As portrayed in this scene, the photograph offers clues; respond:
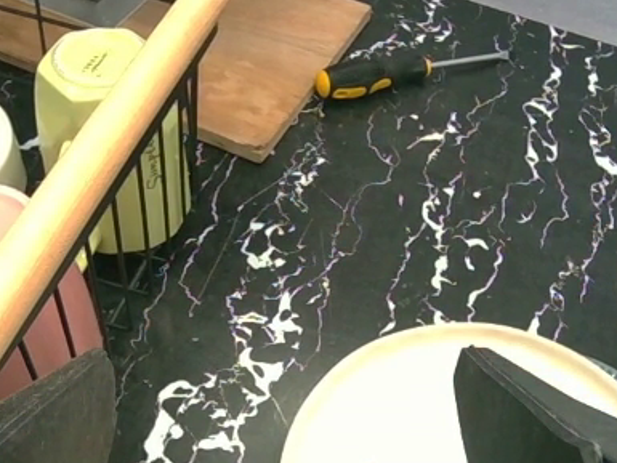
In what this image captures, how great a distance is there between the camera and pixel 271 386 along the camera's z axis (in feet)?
1.305

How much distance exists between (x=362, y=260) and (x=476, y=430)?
33.7 centimetres

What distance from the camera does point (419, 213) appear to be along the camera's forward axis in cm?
50.1

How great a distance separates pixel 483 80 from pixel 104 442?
0.541m

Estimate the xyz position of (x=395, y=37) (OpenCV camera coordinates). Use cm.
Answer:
(7.8, -17.4, 64.1)

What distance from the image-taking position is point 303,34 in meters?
0.605

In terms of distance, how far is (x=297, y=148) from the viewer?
0.530m

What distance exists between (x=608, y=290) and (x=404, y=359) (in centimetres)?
18.0

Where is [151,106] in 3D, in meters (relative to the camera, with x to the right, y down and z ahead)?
(-0.057, -0.045, 0.253)

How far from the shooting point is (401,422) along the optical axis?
358 mm

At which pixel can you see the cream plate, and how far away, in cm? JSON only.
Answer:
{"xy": [385, 458], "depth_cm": 34.5}

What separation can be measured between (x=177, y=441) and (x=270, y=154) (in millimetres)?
233

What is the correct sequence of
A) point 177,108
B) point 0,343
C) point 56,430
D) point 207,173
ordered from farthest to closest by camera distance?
point 207,173 → point 177,108 → point 0,343 → point 56,430

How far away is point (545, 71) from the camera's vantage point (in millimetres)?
632

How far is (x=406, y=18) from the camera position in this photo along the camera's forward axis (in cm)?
66.3

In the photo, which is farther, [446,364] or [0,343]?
[446,364]

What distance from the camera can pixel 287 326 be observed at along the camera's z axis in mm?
426

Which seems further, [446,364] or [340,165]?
[340,165]
